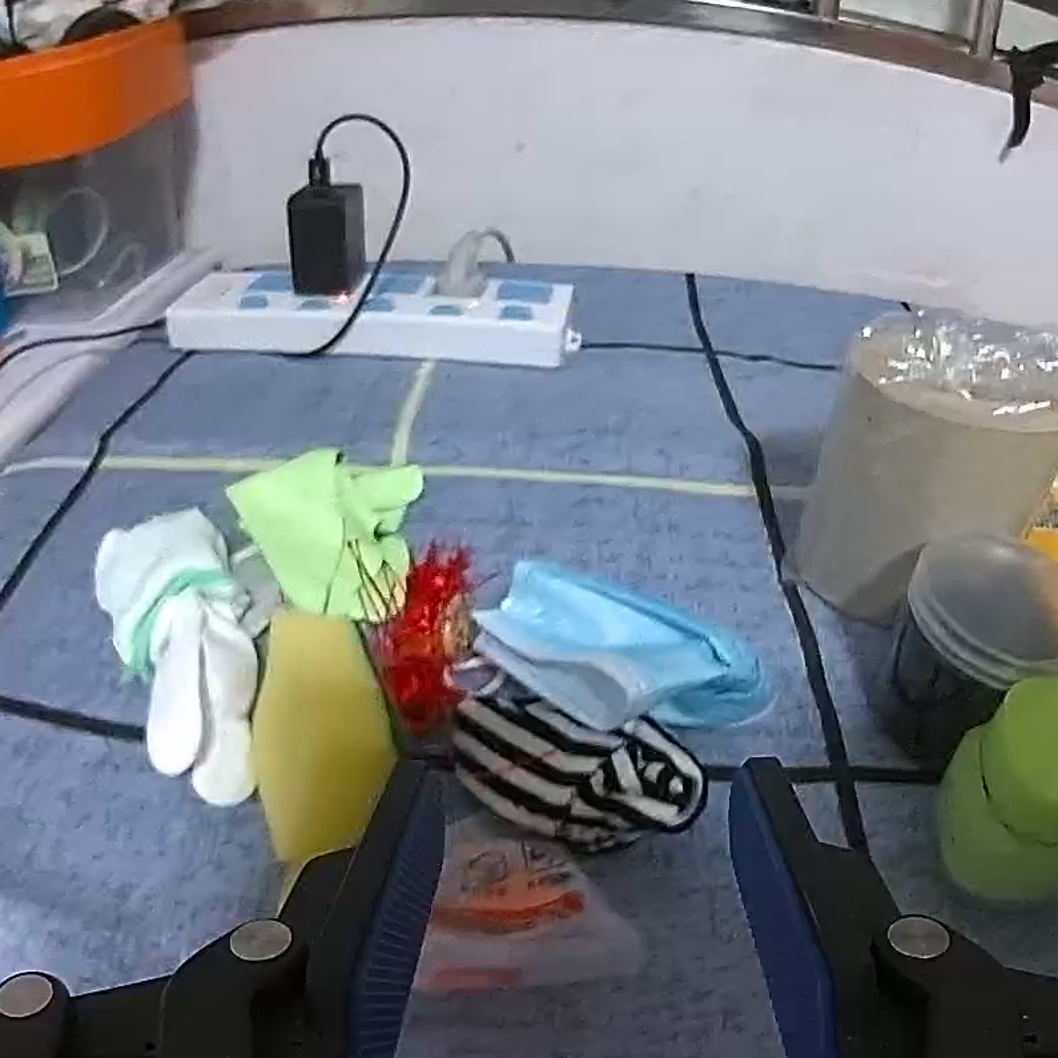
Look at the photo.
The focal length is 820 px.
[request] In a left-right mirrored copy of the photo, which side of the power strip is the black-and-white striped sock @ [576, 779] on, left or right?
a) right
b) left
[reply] b
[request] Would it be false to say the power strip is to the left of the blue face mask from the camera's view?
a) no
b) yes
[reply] a
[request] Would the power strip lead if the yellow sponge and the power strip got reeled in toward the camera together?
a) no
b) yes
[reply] a
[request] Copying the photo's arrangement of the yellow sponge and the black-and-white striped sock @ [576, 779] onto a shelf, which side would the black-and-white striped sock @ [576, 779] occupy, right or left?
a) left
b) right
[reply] b
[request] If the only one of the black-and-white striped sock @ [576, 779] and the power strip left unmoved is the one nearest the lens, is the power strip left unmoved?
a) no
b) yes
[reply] a
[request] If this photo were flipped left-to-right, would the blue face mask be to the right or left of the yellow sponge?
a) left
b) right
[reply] a
